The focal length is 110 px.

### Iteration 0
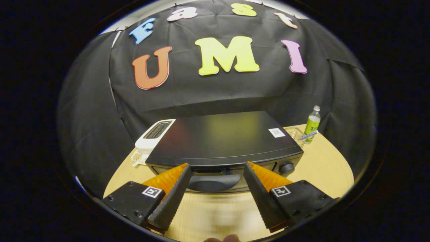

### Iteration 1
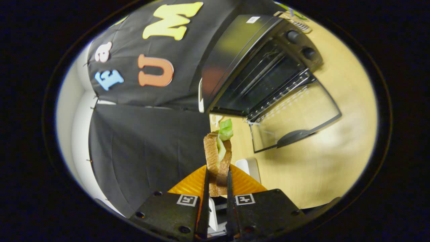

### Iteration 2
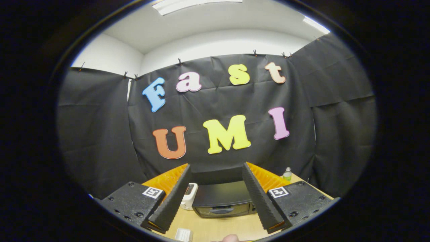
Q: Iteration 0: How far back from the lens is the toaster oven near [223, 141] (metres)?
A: Approx. 0.228 metres
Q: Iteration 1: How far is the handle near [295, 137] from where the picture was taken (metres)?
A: Approx. 0.235 metres
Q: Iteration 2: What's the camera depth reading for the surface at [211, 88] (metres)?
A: Approx. 0.926 metres
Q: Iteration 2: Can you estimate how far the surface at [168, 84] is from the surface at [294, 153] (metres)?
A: Approx. 1.484 metres
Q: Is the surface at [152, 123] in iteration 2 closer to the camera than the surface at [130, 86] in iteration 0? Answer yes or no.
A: No
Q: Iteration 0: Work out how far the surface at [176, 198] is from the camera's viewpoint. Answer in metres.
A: Approx. 0.071 metres
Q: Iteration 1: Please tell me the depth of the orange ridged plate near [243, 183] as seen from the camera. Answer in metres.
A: Approx. 0.089 metres
